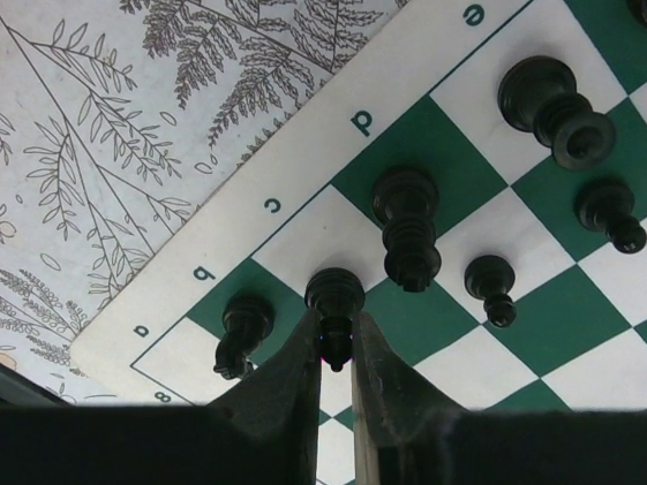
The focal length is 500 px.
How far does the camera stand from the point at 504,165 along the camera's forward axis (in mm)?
140

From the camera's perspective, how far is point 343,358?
4.57 inches

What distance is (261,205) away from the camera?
6.00 inches

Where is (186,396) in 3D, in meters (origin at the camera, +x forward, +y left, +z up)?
(0.202, 0.056, -0.063)

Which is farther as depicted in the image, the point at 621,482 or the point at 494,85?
the point at 494,85

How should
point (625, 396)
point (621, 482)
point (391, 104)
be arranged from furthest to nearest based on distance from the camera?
point (625, 396) → point (391, 104) → point (621, 482)

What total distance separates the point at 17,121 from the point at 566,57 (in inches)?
5.93

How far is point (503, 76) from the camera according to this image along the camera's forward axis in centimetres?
12.7

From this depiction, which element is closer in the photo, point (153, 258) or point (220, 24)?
point (220, 24)

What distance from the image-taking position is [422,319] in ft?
0.56

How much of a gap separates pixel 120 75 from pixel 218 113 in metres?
0.03

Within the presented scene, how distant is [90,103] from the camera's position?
0.14 meters

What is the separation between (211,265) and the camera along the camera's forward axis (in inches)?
6.54

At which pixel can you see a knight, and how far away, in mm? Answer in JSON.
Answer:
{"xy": [242, 328], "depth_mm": 162}

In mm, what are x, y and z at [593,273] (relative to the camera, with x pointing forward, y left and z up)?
(156, -87, -10)

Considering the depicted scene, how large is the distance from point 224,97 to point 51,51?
46mm

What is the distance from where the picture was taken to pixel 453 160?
140 mm

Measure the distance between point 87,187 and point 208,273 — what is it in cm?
4.5
